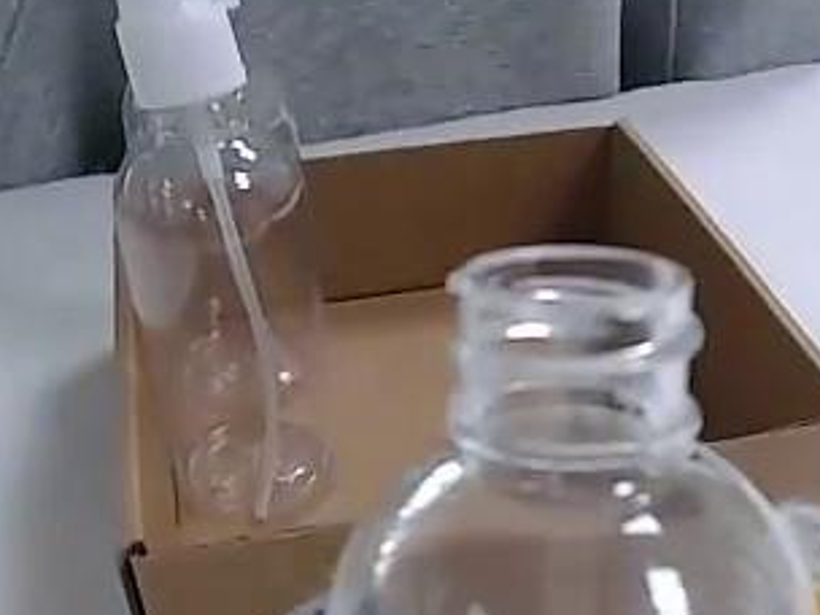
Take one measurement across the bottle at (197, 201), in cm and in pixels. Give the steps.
True span ≈ 4.2 cm
Endpoints: (116, 213), (303, 187)
Span in the image = sqrt((303 - 116)^2 + (213 - 187)^2) = 189 px
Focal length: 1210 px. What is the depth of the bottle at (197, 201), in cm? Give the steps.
Depth = focal length * true span / span in the image = 1210 * 4.2 / 189 = 26.9 cm
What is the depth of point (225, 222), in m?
0.276
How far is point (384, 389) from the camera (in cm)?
35.7
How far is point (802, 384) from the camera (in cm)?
28.3
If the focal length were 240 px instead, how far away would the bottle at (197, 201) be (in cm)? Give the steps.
Depth = focal length * true span / span in the image = 240 * 4.2 / 189 = 5.3 cm
